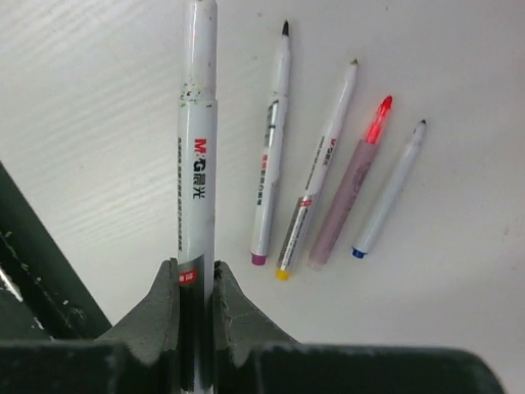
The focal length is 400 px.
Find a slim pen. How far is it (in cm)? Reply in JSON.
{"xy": [267, 196], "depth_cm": 22.7}
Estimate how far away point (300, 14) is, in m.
0.199
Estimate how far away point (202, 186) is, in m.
0.099
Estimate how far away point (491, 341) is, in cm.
25.9
